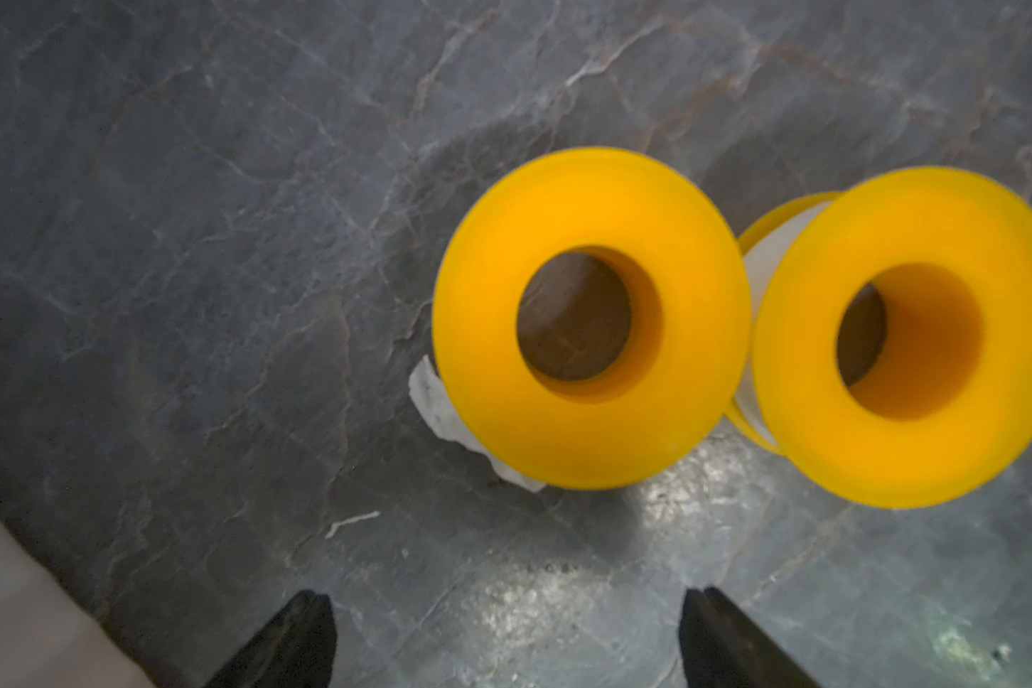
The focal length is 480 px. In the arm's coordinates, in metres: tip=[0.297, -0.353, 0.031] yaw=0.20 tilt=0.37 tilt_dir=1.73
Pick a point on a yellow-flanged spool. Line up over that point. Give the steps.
Yellow-flanged spool: pixel (905, 439)
Spot straight below the gripper: (504, 547)
Gap right in the image ≈ 0.074 m
Gap up in the image ≈ 0.033 m
Image right, in the arm's axes = (cos(yaw), sin(yaw)) = (cos(0.20), sin(0.20)) = (0.980, 0.199)
Image up, in the arm's axes = (-sin(yaw), cos(yaw)) = (-0.199, 0.980)
Move = gap right × image right + gap up × image up = 0.074 × (0.980, 0.199) + 0.033 × (-0.199, 0.980) = (0.066, 0.047) m
Goal = tip + move = (0.297, -0.353) + (0.066, 0.047) = (0.363, -0.306) m
Length of the move = √(0.066² + 0.047²) = 0.081 m
Lined up before the move (within 0.02 m)? 0.081 ≥ 0.02, so no
